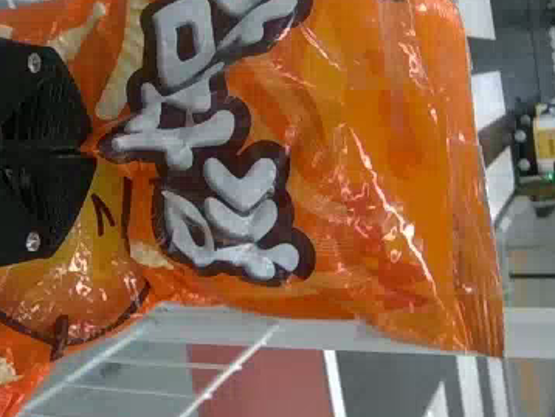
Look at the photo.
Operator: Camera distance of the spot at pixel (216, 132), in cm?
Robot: 20.3
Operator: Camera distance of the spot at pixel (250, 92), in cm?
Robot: 20.0
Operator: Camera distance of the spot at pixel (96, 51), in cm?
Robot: 21.8
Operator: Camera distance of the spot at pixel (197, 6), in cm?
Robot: 21.0
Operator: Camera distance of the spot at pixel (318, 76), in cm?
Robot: 19.9
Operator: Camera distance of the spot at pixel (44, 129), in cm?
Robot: 15.8
